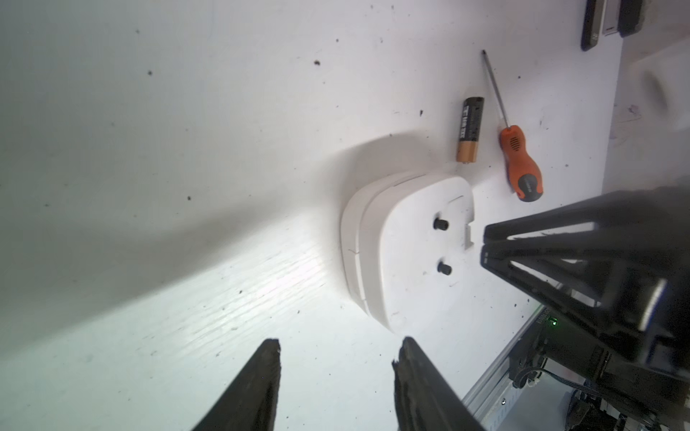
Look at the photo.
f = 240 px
(1) What's the along-axis gap between the gripper tips and the screwdriver?
Solution: 171 millimeters
(2) How far is the black-and-copper battery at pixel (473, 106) from the end of the gripper fingers?
Solution: 192 millimeters
(3) I need to point straight at the screwdriver. How much left/right, how much up/down?
Solution: 182 millimeters to the right, 15 millimeters up
